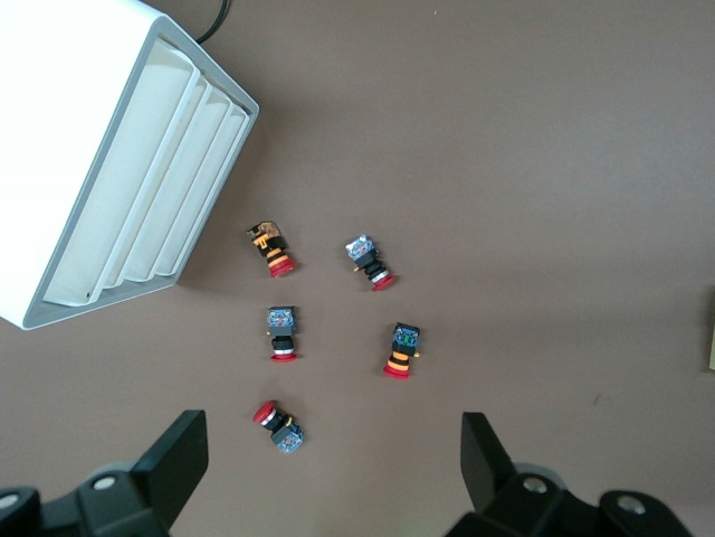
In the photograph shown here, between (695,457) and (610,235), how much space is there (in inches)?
14.38

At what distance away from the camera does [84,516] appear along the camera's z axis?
96mm

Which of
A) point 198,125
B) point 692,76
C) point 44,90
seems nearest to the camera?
point 44,90

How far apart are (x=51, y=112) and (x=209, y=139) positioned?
20.2 centimetres

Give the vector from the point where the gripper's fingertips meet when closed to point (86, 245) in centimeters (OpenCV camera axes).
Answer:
(-24.0, -8.8, 22.8)

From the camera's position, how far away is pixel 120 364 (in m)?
0.66

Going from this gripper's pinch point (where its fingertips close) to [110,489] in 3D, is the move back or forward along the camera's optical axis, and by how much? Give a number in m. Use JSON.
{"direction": "back", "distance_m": 0.060}

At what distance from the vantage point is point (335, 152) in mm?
611

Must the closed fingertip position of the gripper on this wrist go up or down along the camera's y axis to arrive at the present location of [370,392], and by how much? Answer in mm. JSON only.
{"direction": "down", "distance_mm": 116}

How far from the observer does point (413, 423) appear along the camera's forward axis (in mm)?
656

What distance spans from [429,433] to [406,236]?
301 millimetres

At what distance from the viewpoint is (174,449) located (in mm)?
125

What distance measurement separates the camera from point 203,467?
0.487ft

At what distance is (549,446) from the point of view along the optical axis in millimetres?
655

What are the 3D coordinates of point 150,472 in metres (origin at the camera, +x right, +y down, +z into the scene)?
(-0.056, 0.053, 0.114)

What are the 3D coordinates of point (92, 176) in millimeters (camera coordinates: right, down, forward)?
(-219, -79, 350)

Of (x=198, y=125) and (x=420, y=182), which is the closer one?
(x=198, y=125)

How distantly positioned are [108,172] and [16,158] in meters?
0.06

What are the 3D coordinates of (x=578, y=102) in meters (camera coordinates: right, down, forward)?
(0.300, -0.236, 0.594)

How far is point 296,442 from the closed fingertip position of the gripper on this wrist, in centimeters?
52.4

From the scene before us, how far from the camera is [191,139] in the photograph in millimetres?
489

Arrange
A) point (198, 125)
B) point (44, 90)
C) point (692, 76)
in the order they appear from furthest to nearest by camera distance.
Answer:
point (692, 76)
point (198, 125)
point (44, 90)

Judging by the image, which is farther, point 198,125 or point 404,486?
point 404,486

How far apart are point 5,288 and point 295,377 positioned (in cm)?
38.4

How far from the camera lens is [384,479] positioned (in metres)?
0.67

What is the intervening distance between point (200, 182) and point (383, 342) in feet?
1.11
